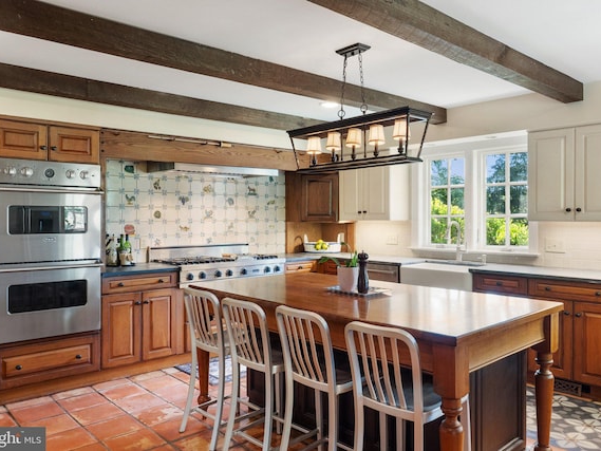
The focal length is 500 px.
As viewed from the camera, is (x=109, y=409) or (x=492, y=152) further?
(x=492, y=152)

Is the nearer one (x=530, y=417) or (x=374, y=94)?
(x=530, y=417)

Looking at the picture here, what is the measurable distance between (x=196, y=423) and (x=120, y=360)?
1232mm

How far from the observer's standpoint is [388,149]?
5.33 m

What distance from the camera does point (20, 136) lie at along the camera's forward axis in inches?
144

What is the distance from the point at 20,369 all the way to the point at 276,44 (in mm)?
2926

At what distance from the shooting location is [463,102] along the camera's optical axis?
4.55 metres

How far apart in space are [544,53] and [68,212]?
3576mm

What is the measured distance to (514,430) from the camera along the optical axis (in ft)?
8.62

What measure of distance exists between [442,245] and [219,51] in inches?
129

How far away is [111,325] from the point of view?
4072 mm

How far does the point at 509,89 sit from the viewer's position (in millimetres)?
4071

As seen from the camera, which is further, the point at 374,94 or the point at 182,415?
the point at 374,94

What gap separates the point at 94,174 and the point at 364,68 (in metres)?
2.27

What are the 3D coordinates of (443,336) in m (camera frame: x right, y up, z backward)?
(0.55, -0.43, -1.90)

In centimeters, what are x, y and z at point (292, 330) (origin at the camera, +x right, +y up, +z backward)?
(-4, -50, -238)

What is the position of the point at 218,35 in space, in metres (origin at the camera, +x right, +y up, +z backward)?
(-0.48, 1.10, -2.88)

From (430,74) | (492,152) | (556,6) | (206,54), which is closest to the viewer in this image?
(556,6)

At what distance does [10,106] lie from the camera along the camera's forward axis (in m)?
3.62

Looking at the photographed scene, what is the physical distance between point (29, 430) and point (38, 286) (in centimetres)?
102

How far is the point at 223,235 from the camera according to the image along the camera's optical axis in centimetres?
542

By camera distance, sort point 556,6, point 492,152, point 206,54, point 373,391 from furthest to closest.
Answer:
1. point 492,152
2. point 206,54
3. point 556,6
4. point 373,391

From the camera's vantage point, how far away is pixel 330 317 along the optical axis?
7.71ft
